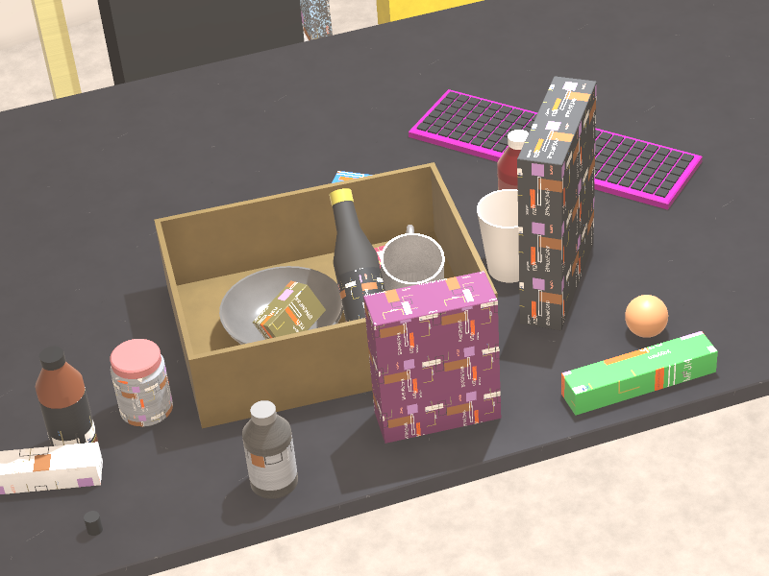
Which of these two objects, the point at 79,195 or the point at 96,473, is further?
the point at 79,195

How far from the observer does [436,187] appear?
2347mm

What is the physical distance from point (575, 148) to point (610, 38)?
2.339ft

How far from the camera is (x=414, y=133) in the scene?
8.567 feet

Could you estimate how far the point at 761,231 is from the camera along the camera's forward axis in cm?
239.0

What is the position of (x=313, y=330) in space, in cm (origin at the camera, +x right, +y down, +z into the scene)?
(-8.9, 5.4, 210.9)

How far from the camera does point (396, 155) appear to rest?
259.1 centimetres

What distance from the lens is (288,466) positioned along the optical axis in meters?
2.037

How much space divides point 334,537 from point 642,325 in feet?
3.918

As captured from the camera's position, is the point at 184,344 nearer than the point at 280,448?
No

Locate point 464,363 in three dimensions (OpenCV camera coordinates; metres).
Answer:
(0.099, 0.093, 2.062)

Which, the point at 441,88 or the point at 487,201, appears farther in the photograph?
the point at 441,88

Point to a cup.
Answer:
[501, 233]

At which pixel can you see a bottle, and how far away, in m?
(63, 400), 2.062 m

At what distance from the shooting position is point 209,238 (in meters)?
2.342

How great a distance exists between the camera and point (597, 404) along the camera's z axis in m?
2.135

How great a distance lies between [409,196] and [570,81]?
0.303 metres

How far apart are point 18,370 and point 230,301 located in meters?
0.299

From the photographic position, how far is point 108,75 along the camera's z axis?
454.3 cm
